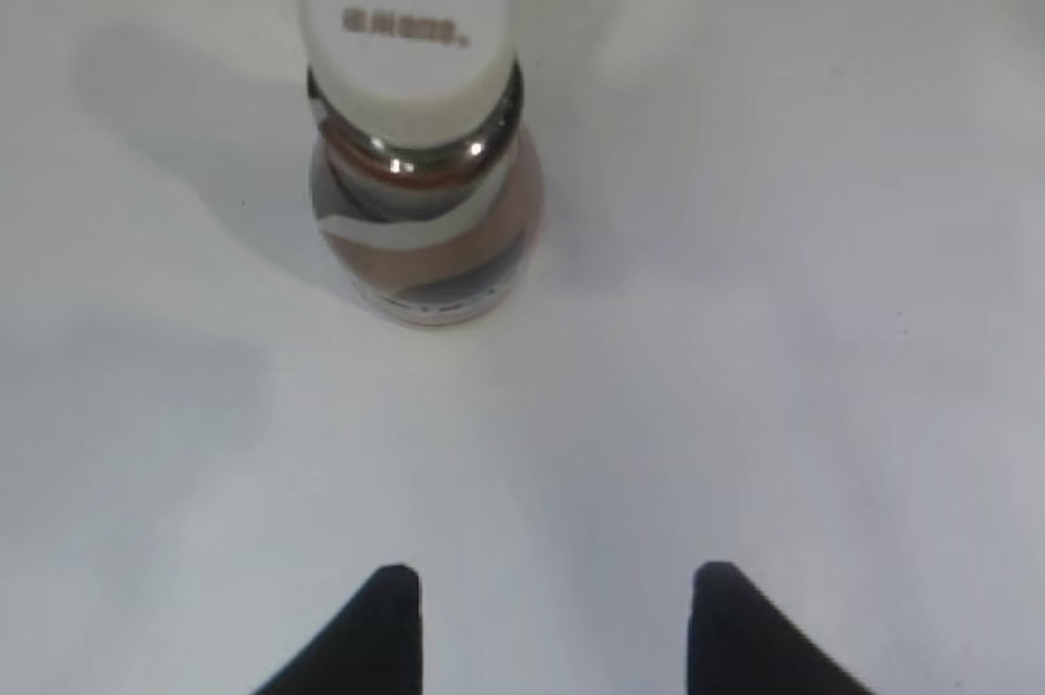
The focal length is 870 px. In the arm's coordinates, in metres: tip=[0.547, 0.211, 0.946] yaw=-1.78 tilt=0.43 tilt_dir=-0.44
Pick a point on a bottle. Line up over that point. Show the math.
Bottle: pixel (426, 187)
Spot straight below the gripper: (496, 514)
Error right in the picture ≈ -0.019 m
Error up in the picture ≈ 0.073 m
Picture right, in the arm's axes = (cos(yaw), sin(yaw)) = (cos(-1.78), sin(-1.78)) = (-0.208, -0.978)
Picture up, in the arm's axes = (-sin(yaw), cos(yaw)) = (0.978, -0.208)
Move = error right × picture right + error up × picture up = -0.019 × (-0.208, -0.978) + 0.073 × (0.978, -0.208) = (0.075, 0.003) m
New position = tip + move = (0.547, 0.211) + (0.075, 0.003) = (0.622, 0.214) m
Distance to move = √(0.075² + 0.003²) = 0.075 m
Already lined up (within 0.02 m)? 0.075 ≥ 0.02, so no
